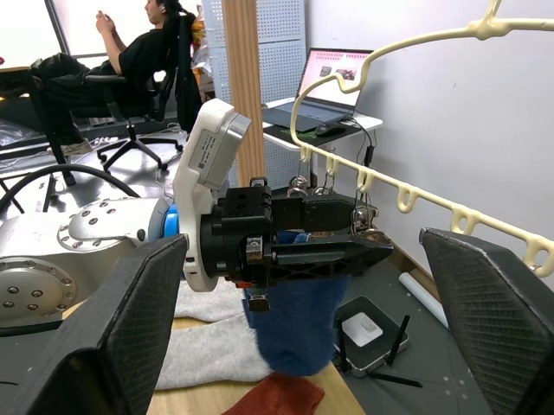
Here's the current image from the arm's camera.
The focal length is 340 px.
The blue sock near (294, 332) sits two hundred eighty-five millimetres from the camera.
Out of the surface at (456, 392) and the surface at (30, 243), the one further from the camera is the surface at (456, 392).
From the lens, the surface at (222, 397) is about three hundred fifty-one millimetres away.
